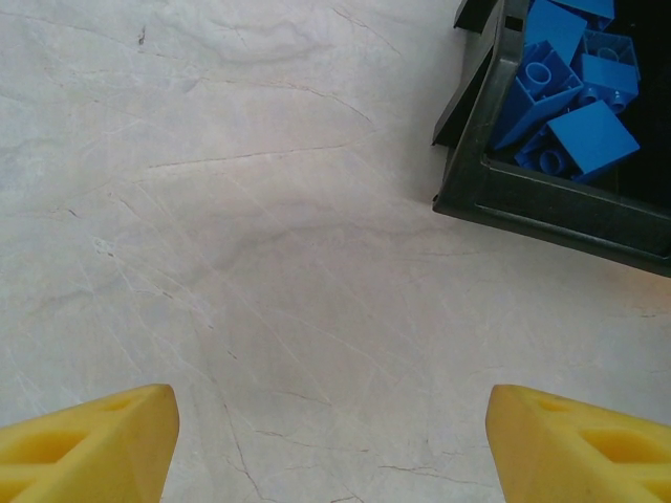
<question>Looking at this photo, would you say pixel (267, 194) is nearer to the camera than the black bin seen at (546, 204)? Answer yes or no.</question>
<answer>no</answer>
<question>Which object, pixel (518, 204) or pixel (226, 108), has more distance to the camera?</question>
<answer>pixel (226, 108)</answer>
<question>How far is pixel (432, 394) from where the picture was taken?</question>
<answer>18.2 centimeters</answer>
<question>please estimate depth for pixel (308, 263)</question>
<answer>19.5 centimeters</answer>
<question>Where along the depth axis is pixel (177, 366), counting from the camera?</question>
<answer>17.2 centimeters</answer>
